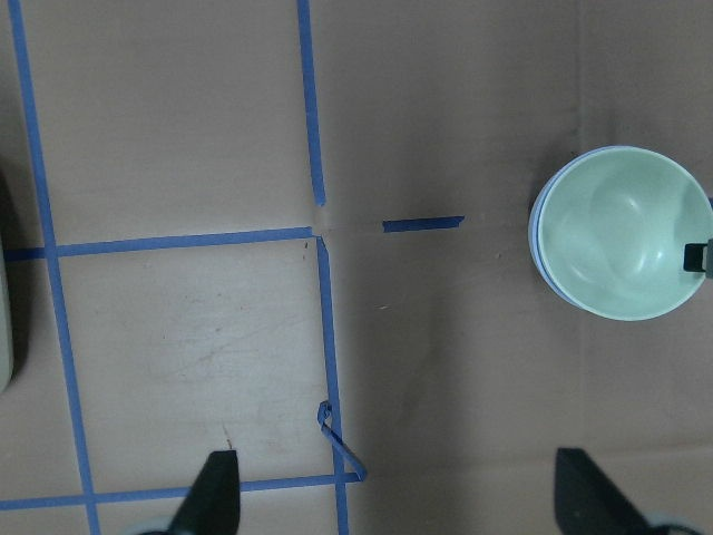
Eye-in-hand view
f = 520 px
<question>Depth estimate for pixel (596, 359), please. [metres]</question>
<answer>Somewhere near 0.489 metres.</answer>
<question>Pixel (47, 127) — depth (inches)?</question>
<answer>17.4 inches from the camera.</answer>
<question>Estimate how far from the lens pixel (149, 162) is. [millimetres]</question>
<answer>449 millimetres from the camera.</answer>
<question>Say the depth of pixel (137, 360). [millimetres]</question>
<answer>Around 474 millimetres.</answer>
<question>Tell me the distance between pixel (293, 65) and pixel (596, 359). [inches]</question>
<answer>Close to 15.2 inches.</answer>
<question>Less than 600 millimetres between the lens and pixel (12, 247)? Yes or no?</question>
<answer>yes</answer>
